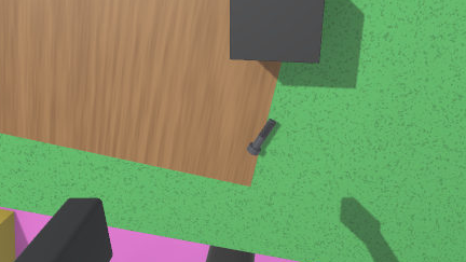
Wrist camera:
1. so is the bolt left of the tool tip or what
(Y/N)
Y.
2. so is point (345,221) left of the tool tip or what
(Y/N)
N.
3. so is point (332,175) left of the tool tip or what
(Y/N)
N.
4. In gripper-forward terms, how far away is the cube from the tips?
11.4 centimeters.
